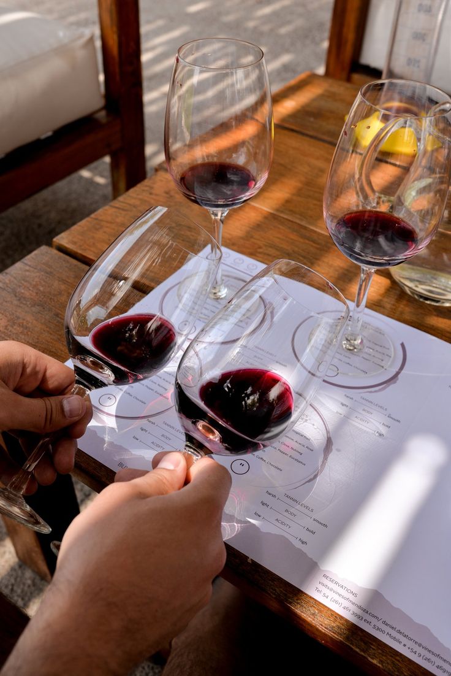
Question: Quick check: how far is the wine glass at column 219, row 127 from pixel column 285, row 477 in m? Tell me briefly.
Answer: It's about 0.264 metres.

Question: quick check: the wine glass at column 219, row 127 or pixel column 147, row 547 closer to cam? Tell me briefly.
Answer: Should be pixel column 147, row 547.

Question: Is pixel column 124, row 431 farther from the camera than pixel column 293, row 216, or is it the other way around? Tell me briefly.
Answer: It's pixel column 293, row 216.

Question: Can you measure pixel column 147, row 547 to pixel column 293, row 216 in m? Tell me briefly.
Answer: It's about 0.389 metres.

Question: Tell me how far into the scene pixel column 285, row 477 sits, measured from the camera. In m, please. Tell me briefly.
Answer: Somewhere near 0.612 metres.

